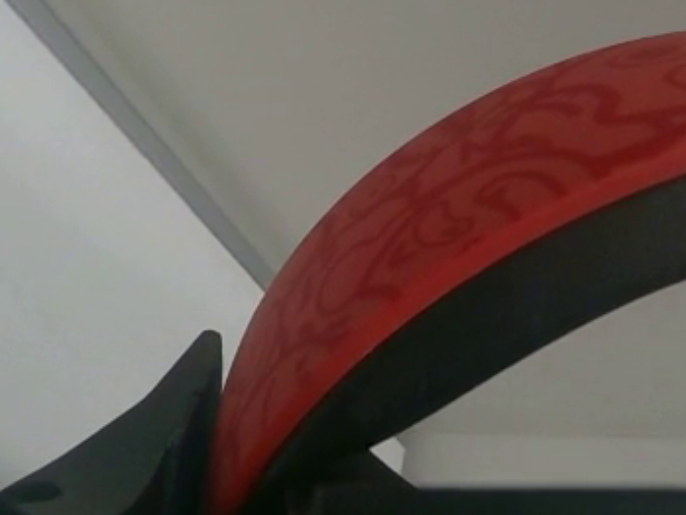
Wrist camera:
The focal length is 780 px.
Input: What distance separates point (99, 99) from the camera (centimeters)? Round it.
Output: 57 cm
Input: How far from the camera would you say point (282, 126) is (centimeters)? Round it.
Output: 59 cm
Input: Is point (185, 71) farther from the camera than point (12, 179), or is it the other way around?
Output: point (185, 71)
